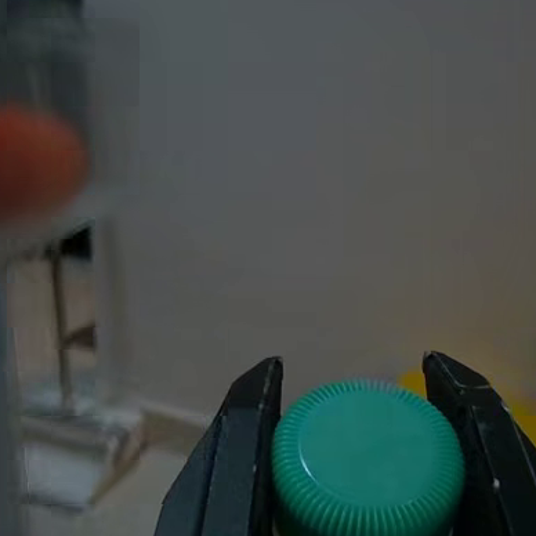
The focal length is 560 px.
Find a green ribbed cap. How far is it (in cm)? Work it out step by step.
Pixel: (366, 453)
Edges: (275, 484), (462, 484)
Size in pixels = 462 - 275 = 187 px
Physical size ≈ 2.5 cm
Depth = focal length · physical size / size in pixels = 560 · 2.5 / 187 = 7.5 cm
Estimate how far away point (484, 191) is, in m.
0.827
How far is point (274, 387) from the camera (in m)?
0.096
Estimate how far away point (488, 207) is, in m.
0.832
